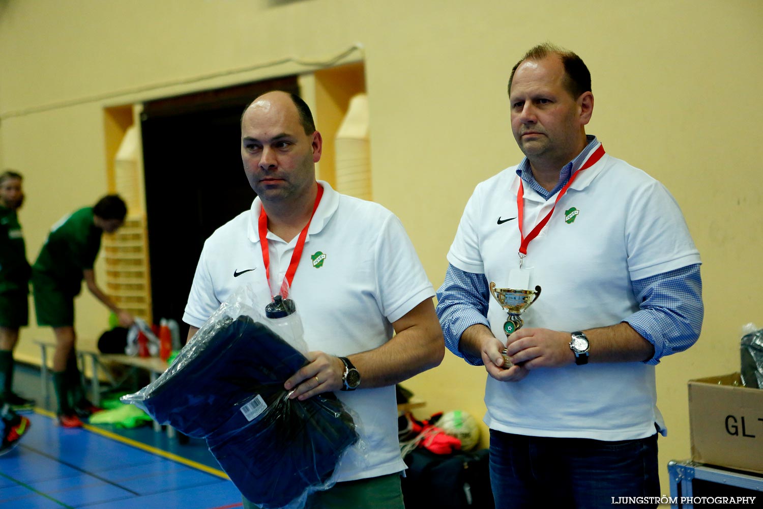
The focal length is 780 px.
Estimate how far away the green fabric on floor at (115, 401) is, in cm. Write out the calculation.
Edge pixels: (100, 406), (128, 392)
Real span ≈ 28.0 cm
Span in the image = √((128 − 100)² + (406 − 392)²) = 31 px
Distance = focal length × real span / span in the image = 780 × 28.0 / 31 = 704.5 cm
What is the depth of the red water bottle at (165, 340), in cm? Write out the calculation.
Edge pixels: (163, 318), (165, 361)
Real span ≈ 35.4 cm
Span in the image = √((165 − 163)² + (361 − 318)²) = 43 px
Distance = focal length × real span / span in the image = 780 × 35.4 / 43 = 642.1 cm
